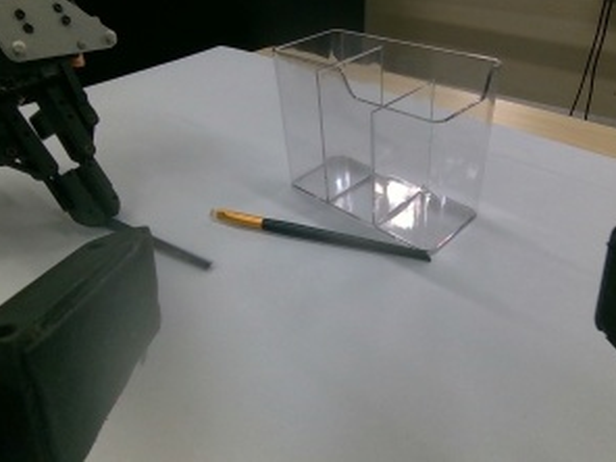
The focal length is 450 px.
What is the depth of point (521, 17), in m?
1.388
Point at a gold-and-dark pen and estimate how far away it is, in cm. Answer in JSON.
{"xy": [288, 227], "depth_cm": 28.9}
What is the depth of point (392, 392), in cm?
19.8
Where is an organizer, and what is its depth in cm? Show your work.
Pixel: (363, 167)
Opposite edges: (283, 122), (484, 158)
Apparent size = √((484 - 283)² + (158 - 122)²) = 204 px
Real size ≈ 13.2 cm
Depth = focal length · real size / apparent size = 450 · 13.2 / 204 = 29.1 cm
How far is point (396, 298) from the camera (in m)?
0.243
